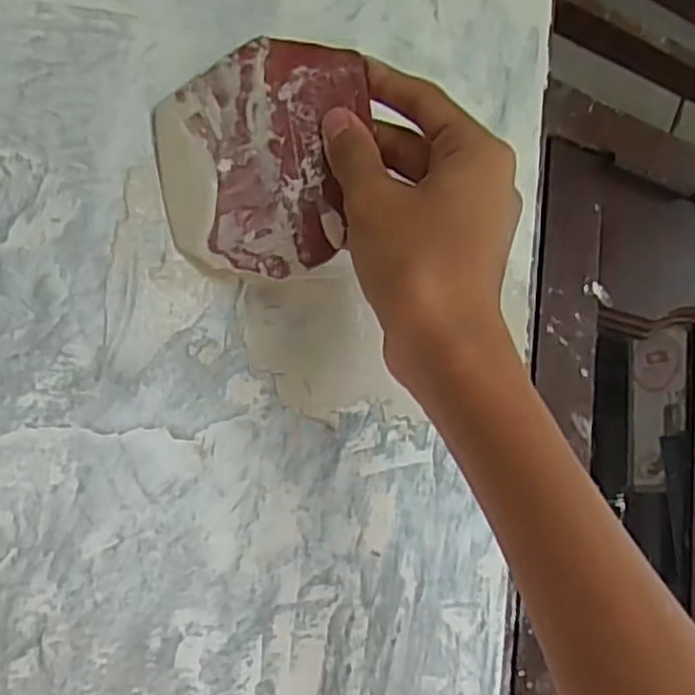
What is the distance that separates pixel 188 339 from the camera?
0.315 m

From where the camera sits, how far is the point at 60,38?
304 mm

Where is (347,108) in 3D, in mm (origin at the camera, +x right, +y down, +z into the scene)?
(0, -99, 297)

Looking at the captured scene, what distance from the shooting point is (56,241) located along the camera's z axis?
293 millimetres

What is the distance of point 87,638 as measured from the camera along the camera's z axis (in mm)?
282

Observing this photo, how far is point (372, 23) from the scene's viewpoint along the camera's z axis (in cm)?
37.7

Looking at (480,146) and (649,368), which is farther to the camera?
(649,368)

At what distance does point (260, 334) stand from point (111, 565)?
4.60 inches

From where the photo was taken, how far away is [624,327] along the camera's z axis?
1.635 feet

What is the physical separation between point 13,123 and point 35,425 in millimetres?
122

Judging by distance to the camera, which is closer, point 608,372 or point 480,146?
point 480,146

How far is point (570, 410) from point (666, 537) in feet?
0.443

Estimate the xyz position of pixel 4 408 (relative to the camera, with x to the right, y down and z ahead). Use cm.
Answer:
(-13.3, 2.4, 27.7)

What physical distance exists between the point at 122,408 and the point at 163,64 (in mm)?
154

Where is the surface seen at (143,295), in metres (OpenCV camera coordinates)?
(-0.088, -0.022, 0.307)

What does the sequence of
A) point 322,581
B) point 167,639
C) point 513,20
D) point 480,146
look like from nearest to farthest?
point 480,146 < point 167,639 < point 322,581 < point 513,20

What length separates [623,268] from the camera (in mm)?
494

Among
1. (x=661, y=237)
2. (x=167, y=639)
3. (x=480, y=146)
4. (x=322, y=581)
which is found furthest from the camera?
(x=661, y=237)

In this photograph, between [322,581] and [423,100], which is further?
[322,581]

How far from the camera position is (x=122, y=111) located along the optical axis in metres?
0.310

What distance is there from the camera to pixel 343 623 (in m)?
0.335

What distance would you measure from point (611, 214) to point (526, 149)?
0.112m

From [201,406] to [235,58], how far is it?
0.151 m
